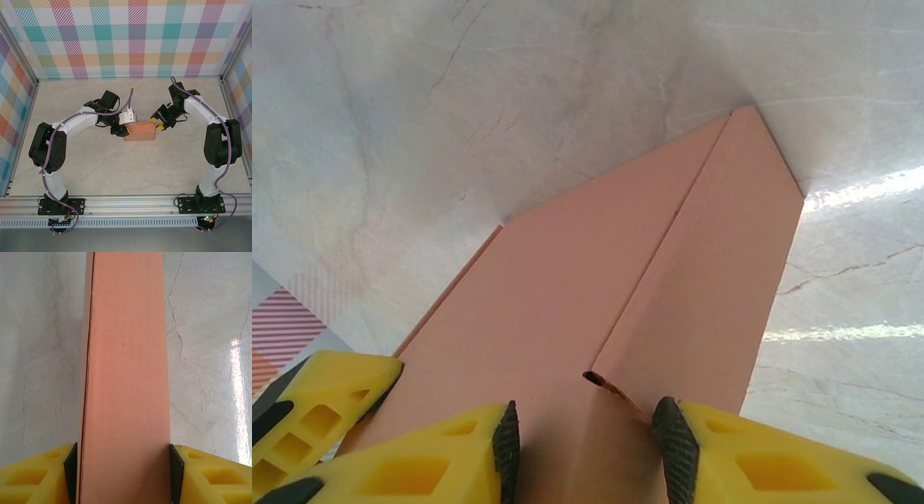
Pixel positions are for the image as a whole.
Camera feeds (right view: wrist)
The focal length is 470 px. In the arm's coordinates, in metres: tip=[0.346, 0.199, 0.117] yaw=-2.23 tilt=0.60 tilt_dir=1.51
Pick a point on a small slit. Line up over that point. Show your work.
Small slit: at (595, 379)
Spot straight below the gripper: (591, 425)
Error right in the image ≈ -0.003 m
Error up in the image ≈ 0.005 m
Image right, in the arm's axes = (cos(yaw), sin(yaw)) = (cos(-2.23), sin(-2.23)) = (-0.612, -0.790)
Image up, in the arm's axes = (-sin(yaw), cos(yaw)) = (0.790, -0.612)
Move = error right · image right + error up · image up = -0.003 · (-0.612, -0.790) + 0.005 · (0.790, -0.612) = (0.006, -0.001) m
Goal = tip + move = (0.346, 0.199) + (0.006, -0.001) = (0.352, 0.198) m
Distance to move = √(0.006² + (-0.001)²) = 0.006 m
Already lined up (within 0.02 m)? 0.006 < 0.02, so yes
